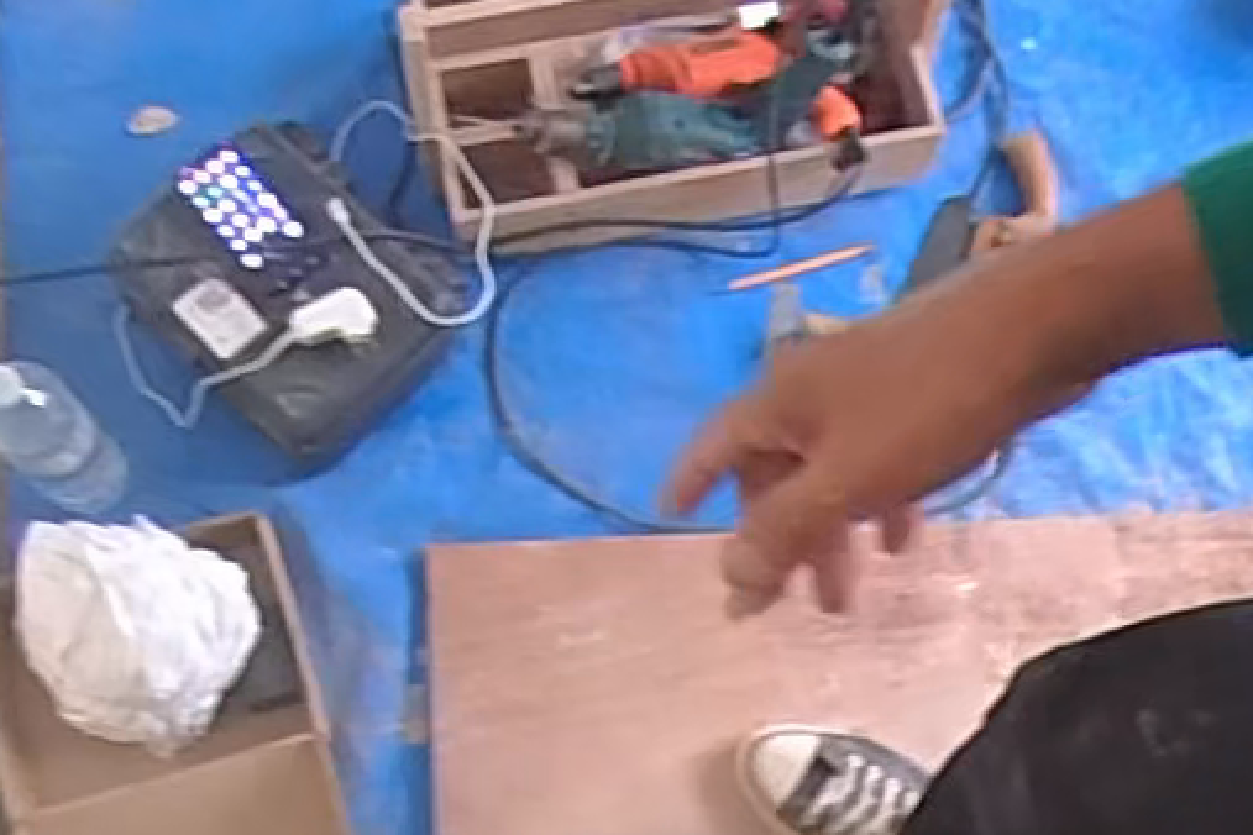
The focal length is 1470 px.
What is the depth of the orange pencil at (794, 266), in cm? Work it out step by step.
Edges: (728, 289), (875, 247)
True span across the line of sight: about 14.9 cm
Apparent span = sqrt((875 - 728)^2 + (289 - 247)^2) = 153 px
Distance from the camera = focal length * true span / apparent span = 1470 * 14.9 / 153 = 143.2 cm
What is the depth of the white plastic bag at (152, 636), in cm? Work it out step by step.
Edges: (16, 633), (261, 633)
True span across the line of sight: about 20.6 cm
Apparent span = 261 - 16 = 245 px
Distance from the camera = focal length * true span / apparent span = 1470 * 20.6 / 245 = 123.6 cm
